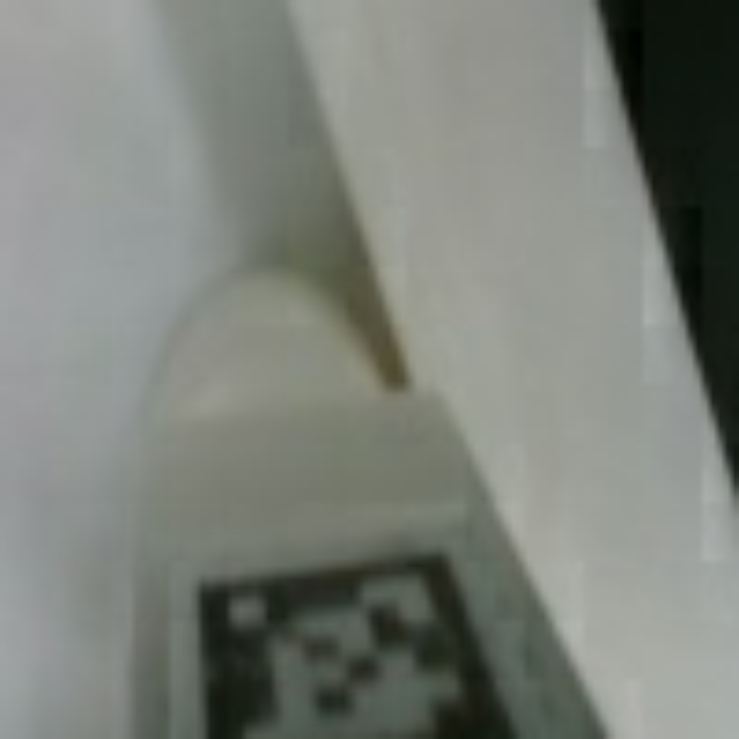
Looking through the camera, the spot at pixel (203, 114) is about 138 mm away.
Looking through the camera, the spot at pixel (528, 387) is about 123 mm away.
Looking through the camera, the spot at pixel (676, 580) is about 128 mm away.
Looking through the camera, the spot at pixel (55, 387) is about 140 mm away.
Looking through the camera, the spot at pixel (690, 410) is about 126 mm away.
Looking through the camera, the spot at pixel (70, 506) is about 143 mm away.
